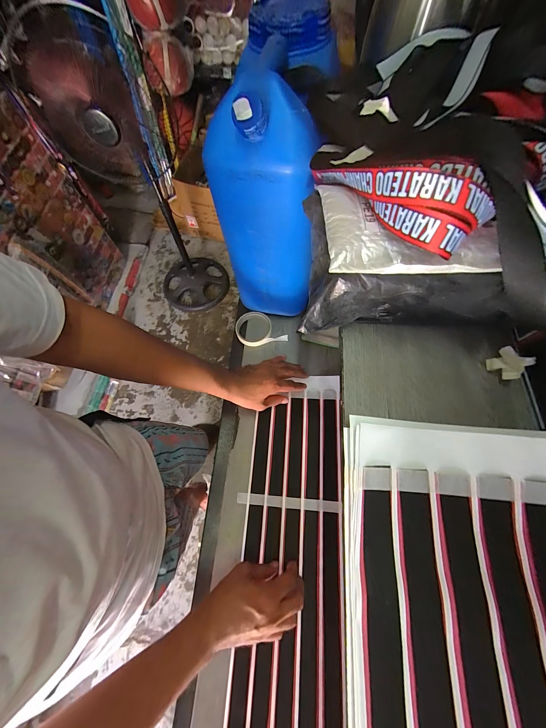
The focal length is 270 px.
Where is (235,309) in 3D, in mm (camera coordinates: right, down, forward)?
(-237, -338, 1677)

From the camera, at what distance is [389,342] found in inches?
12.91

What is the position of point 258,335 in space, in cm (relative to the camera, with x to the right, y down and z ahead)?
(-3.9, -7.4, 69.5)

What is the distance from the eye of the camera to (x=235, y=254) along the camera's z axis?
20.24 inches

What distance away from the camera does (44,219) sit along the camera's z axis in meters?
1.203

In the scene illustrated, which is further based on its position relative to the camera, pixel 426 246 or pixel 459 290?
pixel 459 290

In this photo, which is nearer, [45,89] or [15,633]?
[15,633]

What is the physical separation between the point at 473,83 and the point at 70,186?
1.700 m

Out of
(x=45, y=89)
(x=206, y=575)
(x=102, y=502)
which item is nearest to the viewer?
(x=102, y=502)

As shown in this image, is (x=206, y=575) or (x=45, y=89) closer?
(x=206, y=575)

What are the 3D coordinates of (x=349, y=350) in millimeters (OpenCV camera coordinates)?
(91, -17, 319)

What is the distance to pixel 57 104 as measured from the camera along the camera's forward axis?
86.6 cm

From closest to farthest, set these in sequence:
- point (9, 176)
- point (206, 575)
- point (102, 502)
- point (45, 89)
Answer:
point (102, 502)
point (206, 575)
point (45, 89)
point (9, 176)

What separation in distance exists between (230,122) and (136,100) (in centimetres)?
231.1

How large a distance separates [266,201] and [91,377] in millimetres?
1446

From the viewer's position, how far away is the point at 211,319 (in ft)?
5.363

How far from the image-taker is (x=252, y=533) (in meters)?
0.490

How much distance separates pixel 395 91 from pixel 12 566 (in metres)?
0.634

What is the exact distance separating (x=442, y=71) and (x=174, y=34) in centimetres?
204.7

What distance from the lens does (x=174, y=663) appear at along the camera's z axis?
0.305 meters

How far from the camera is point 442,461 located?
0.245 m

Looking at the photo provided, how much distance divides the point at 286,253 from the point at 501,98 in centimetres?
31.0

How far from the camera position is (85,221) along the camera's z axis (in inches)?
56.31
